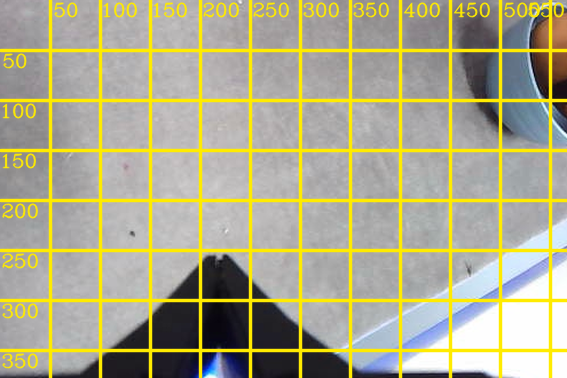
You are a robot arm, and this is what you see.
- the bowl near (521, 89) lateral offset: 0.23 metres right
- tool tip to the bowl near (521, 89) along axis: 0.29 metres
